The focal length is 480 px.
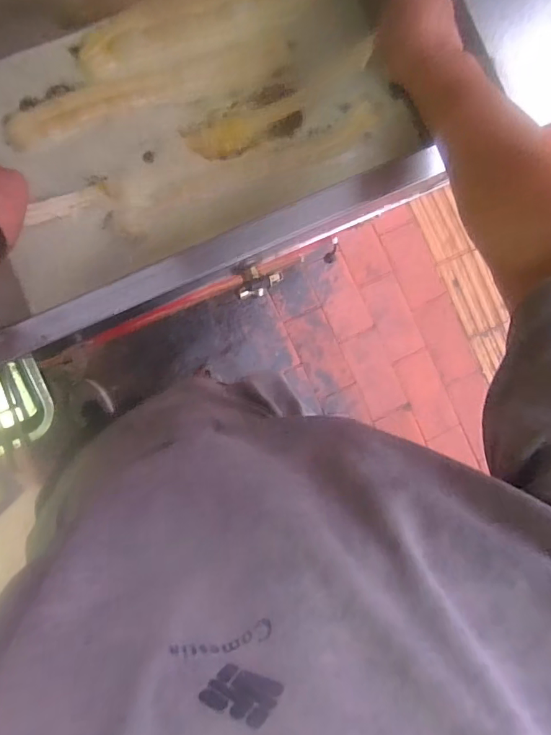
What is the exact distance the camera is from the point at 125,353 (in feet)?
4.609

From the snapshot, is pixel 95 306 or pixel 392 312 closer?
pixel 95 306

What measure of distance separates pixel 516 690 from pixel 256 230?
0.432 metres

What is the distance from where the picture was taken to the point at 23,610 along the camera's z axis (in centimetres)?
27.6

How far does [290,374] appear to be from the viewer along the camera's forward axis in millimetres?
1715

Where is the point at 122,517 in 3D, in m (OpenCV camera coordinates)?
(-0.114, 0.107, 0.356)

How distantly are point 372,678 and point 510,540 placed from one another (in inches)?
3.53

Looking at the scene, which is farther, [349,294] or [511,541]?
[349,294]

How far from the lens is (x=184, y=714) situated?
209 mm

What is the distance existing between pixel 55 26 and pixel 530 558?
723 millimetres

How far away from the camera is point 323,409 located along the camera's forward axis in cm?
179.6

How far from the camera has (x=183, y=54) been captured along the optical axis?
577mm

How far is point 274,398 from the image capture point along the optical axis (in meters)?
0.597

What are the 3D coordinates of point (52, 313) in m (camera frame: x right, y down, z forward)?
(-0.222, -0.056, 0.457)

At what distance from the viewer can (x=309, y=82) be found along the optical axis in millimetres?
628

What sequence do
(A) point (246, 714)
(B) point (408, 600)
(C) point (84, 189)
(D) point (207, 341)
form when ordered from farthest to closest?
1. (D) point (207, 341)
2. (C) point (84, 189)
3. (B) point (408, 600)
4. (A) point (246, 714)

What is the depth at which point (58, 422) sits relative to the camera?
1425 mm

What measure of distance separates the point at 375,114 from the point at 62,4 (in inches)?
16.77

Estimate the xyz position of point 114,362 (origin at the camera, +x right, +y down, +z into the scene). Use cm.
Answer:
(-48.7, -2.5, 141.1)

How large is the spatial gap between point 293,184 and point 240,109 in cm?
13.1

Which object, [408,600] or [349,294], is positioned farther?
[349,294]

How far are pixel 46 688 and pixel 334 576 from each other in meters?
0.142

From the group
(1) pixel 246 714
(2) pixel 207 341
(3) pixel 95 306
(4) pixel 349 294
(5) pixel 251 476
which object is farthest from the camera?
(4) pixel 349 294
